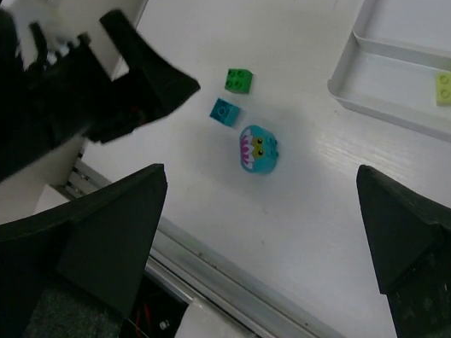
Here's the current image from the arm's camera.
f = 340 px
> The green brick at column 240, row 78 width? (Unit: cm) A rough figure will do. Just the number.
4
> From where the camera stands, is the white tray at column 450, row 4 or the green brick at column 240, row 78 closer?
white tray
